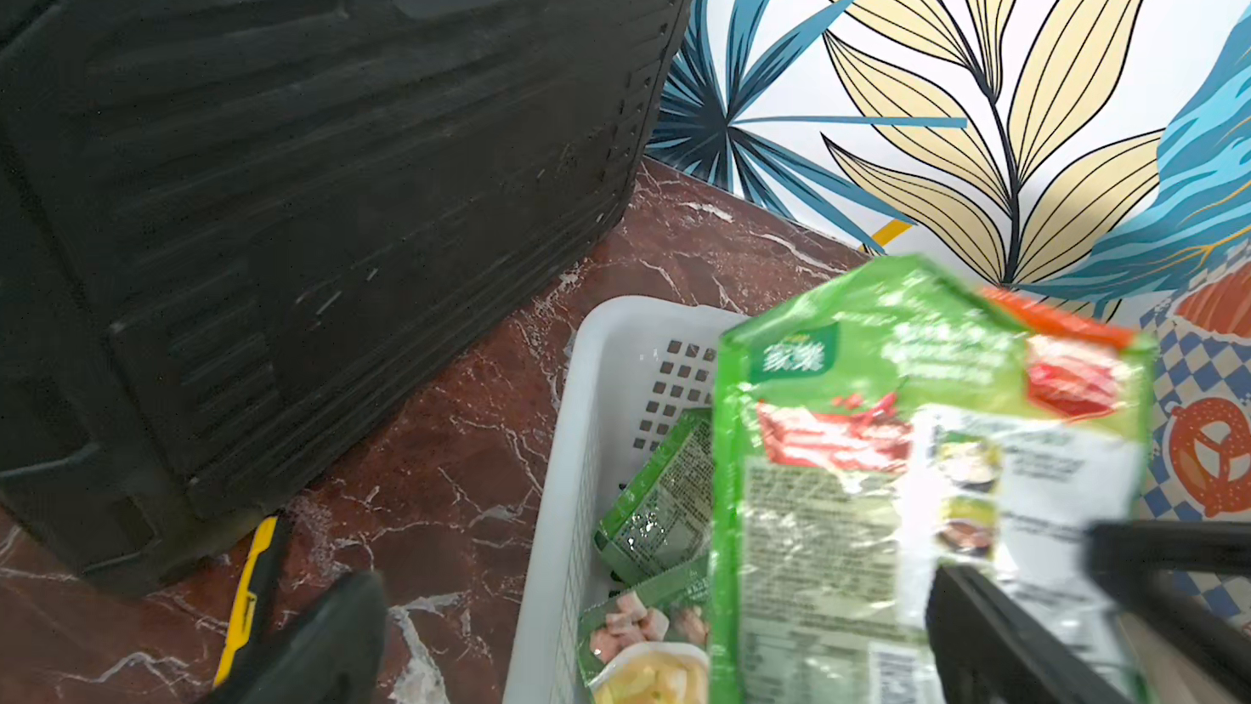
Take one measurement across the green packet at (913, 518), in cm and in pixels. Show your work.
Actual size ≈ 10.8 cm
Opposite edges: (713, 514), (1092, 522)
Size in pixels = sqrt((1092 - 713)^2 + (522 - 514)^2) = 379 px
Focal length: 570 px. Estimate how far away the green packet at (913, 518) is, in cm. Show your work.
Distance from the camera = focal length * actual size / size in pixels = 570 * 10.8 / 379 = 16.2 cm
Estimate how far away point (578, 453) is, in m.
0.236
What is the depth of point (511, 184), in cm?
29.4
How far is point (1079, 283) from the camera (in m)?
0.596
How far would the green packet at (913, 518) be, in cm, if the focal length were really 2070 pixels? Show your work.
Distance from the camera = focal length * actual size / size in pixels = 2070 * 10.8 / 379 = 59.0 cm
